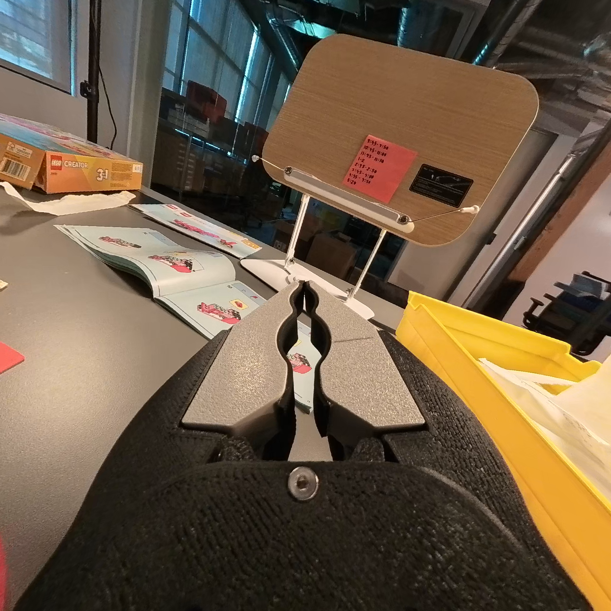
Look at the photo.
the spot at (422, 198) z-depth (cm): 35
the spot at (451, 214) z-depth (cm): 34
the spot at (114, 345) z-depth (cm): 20
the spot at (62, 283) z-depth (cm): 23
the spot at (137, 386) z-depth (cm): 18
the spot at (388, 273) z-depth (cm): 393
